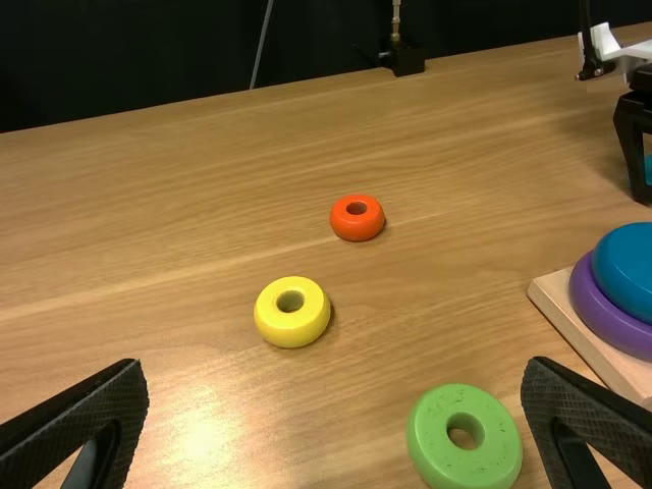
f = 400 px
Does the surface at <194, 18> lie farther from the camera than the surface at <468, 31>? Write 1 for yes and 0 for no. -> 0
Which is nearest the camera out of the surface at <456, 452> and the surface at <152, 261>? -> That would be the surface at <456, 452>.
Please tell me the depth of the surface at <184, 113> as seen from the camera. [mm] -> It's 530 millimeters away.
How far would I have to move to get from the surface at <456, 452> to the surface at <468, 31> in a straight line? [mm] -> Just about 737 millimeters.
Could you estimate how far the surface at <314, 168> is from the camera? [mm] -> The surface at <314, 168> sits about 403 millimeters away.
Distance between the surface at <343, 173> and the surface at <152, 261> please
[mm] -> Approximately 191 millimeters.
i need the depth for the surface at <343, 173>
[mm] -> 391 millimeters, roughly.
